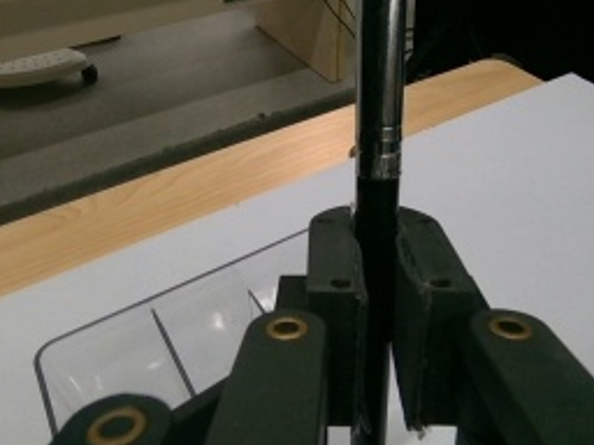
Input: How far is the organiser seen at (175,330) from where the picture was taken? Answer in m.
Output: 0.21 metres
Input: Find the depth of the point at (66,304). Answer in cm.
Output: 32 centimetres
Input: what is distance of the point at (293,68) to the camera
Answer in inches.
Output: 73 inches
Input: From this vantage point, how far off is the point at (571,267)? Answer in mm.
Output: 335 millimetres
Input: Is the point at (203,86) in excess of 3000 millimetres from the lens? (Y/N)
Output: N
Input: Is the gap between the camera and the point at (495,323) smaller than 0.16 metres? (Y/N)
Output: Y
